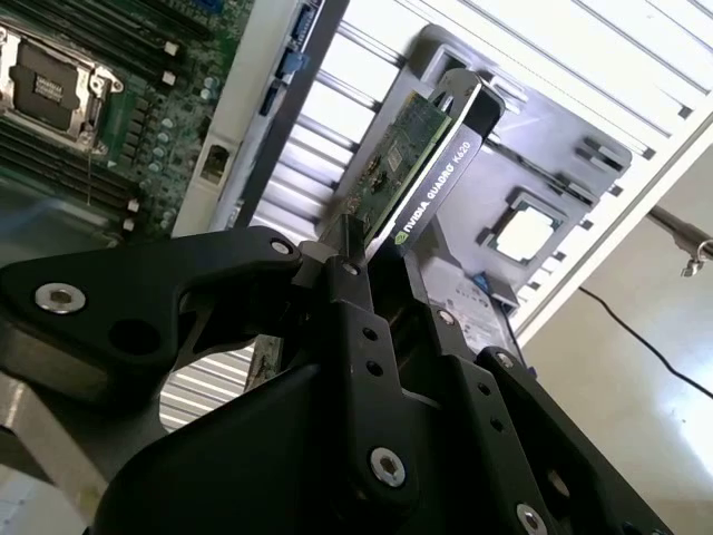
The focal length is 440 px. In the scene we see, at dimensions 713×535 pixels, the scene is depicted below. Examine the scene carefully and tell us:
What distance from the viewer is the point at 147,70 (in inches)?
13.05

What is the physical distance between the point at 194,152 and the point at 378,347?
1.085ft

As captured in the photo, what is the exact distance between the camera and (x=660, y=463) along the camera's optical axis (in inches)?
77.33

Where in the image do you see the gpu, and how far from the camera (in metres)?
(429, 144), 0.125 metres

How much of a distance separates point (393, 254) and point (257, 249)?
49 millimetres

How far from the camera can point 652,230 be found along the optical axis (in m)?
1.378

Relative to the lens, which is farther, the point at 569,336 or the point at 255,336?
the point at 569,336

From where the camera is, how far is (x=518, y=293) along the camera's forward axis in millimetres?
465

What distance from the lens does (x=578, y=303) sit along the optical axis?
151.2 cm

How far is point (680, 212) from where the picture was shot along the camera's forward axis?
1321mm

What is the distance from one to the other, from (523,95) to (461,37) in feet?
0.218

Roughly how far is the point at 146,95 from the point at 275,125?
10.2 cm

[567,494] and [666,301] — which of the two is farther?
[666,301]

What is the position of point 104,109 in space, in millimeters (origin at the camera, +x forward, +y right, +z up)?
(346, -199, 124)

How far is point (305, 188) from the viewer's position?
406mm

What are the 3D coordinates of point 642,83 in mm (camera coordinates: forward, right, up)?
(361, 238, 152)

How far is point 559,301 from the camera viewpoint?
47.0 centimetres
